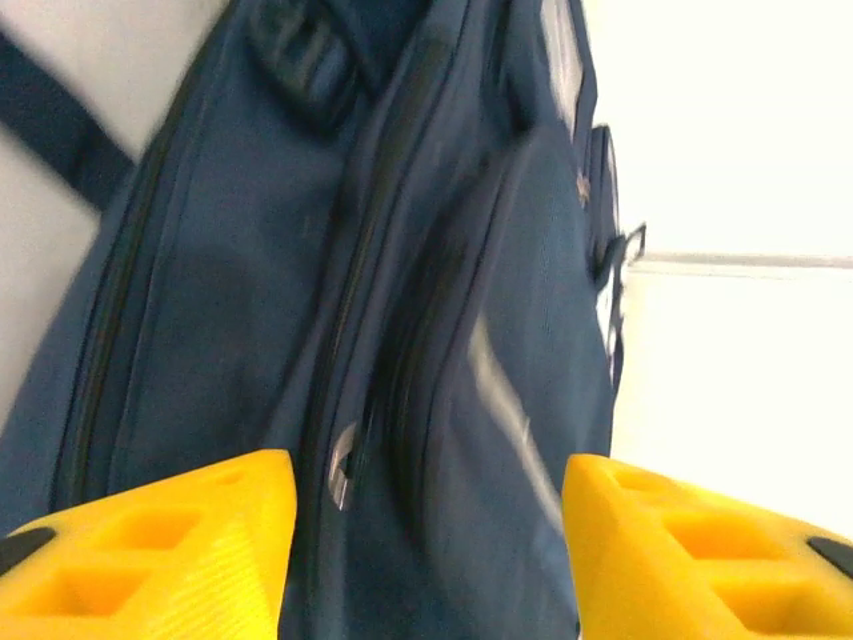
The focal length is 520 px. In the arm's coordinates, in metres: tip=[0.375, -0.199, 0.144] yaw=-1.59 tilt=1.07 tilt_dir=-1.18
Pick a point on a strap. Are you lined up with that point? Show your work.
Strap: at (43, 114)
Where the gripper would land, going straight down: (85, 377)
Gap right in the picture: about -0.004 m
Gap up in the picture: about 0.077 m
Picture right, in the arm's axes = (cos(yaw), sin(yaw)) = (cos(-1.59), sin(-1.59)) = (-0.019, -1.000)
Picture up, in the arm's axes = (-sin(yaw), cos(yaw)) = (1.000, -0.019)
Move = gap right * picture right + gap up * picture up = -0.004 * (-0.019, -1.000) + 0.077 * (1.000, -0.019) = (0.077, 0.003) m
Target = tip + move = (0.375, -0.199) + (0.077, 0.003) = (0.452, -0.196) m
Distance to move = sqrt(0.077^2 + 0.003^2) = 0.077 m
Lined up (within 0.02 m)? 0.077 >= 0.02, so no
